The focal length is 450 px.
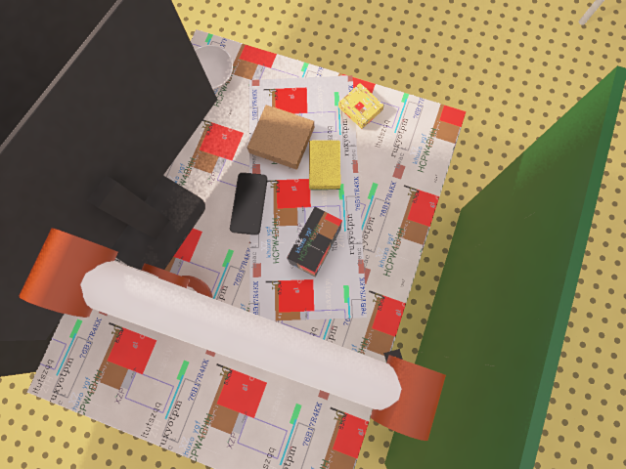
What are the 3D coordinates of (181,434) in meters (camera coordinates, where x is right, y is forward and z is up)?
(-0.279, 0.952, -0.425)

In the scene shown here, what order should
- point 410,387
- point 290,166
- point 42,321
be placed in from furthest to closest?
point 290,166, point 42,321, point 410,387

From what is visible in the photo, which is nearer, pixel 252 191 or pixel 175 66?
pixel 175 66

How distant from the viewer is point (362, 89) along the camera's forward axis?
3.553 feet

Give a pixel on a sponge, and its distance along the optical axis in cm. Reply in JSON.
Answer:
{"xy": [324, 164], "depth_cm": 103.9}

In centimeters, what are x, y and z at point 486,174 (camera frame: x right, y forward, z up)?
(68.9, 177.7, 23.9)

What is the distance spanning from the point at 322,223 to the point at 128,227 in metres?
0.458

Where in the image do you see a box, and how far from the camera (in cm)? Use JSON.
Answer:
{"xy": [315, 241], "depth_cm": 94.7}

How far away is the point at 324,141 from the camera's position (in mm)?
1051

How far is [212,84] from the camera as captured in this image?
112.3 cm

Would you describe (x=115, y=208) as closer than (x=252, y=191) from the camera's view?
Yes

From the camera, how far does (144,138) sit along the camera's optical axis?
0.830m

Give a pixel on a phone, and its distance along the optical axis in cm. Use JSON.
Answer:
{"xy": [248, 203], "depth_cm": 104.8}

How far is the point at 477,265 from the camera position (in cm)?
125.8

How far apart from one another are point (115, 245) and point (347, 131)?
609 mm

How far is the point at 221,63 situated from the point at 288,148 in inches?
11.82

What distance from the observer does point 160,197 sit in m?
1.057

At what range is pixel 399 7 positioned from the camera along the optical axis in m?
1.952

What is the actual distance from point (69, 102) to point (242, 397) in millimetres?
661

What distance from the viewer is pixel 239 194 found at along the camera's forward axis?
3.457 ft
